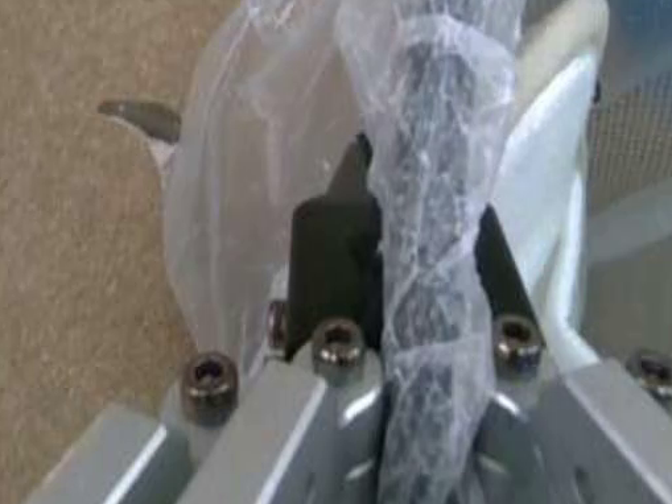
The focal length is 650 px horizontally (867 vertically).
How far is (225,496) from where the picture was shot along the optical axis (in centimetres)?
7.3

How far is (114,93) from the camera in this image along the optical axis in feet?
1.212

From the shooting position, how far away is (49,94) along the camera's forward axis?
36.3 cm

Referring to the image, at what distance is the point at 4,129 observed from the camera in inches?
14.05

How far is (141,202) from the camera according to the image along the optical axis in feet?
1.206

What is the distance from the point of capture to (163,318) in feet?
1.197

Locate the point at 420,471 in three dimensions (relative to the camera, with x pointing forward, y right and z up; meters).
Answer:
(0.098, 0.012, -0.024)

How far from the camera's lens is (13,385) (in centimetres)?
34.5

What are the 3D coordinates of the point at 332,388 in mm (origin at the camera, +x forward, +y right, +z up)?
(87, -1, -13)

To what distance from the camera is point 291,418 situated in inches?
3.19

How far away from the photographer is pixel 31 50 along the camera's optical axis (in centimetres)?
36.3

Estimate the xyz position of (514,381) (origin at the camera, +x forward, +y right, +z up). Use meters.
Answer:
(0.100, 0.027, -0.015)
